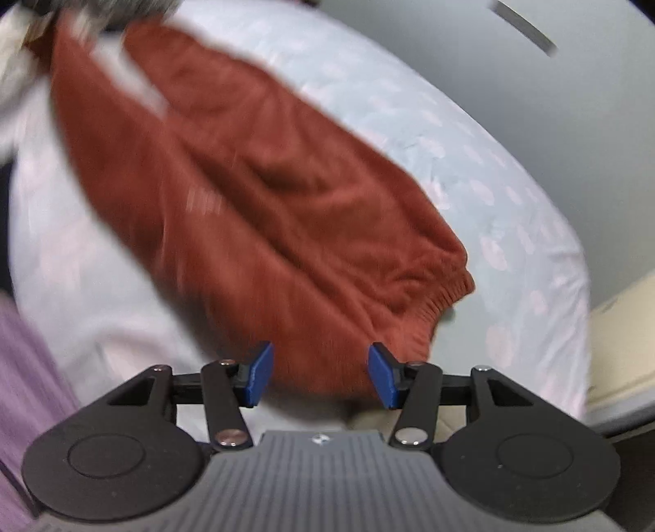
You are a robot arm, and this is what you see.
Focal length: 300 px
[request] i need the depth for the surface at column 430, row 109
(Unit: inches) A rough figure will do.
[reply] Depth: 29 in.
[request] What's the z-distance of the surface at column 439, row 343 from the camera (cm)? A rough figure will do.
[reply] 34 cm from the camera.
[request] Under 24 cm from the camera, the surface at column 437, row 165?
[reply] No.
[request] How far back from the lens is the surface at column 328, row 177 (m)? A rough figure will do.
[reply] About 0.38 m.
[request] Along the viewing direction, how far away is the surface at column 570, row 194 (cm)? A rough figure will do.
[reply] The camera is 128 cm from the surface at column 570, row 194.
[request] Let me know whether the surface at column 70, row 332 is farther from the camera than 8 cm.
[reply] Yes.
